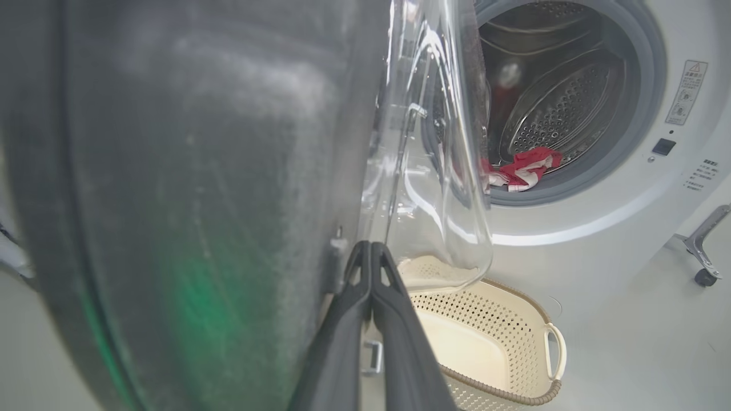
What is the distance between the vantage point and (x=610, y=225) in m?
0.42

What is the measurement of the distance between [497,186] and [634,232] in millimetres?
210

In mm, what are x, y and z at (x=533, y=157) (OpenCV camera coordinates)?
(267, -96, 449)

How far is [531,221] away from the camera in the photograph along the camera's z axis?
1.539 ft

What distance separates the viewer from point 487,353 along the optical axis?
1.697 ft

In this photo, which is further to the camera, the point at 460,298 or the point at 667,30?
the point at 460,298

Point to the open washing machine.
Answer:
[599,228]

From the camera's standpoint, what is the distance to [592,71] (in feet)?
1.18

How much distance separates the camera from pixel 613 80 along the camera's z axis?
1.136ft

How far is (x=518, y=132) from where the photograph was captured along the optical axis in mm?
441

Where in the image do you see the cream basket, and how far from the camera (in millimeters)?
(503, 311), 516 millimeters

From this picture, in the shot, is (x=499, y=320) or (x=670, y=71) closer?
(x=670, y=71)

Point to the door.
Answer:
[188,170]

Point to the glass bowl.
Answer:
[440, 189]

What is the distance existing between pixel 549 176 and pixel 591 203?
7.3 centimetres

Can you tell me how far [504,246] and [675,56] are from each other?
0.33m

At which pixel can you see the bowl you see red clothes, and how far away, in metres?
(525,169), 0.458 metres

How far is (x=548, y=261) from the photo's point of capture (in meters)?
0.49

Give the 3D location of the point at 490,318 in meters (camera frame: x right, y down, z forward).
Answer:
(0.235, 0.197, 0.534)

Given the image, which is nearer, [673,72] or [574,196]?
[673,72]

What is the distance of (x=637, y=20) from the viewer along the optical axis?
287 mm

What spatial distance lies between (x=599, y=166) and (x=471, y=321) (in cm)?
35.1
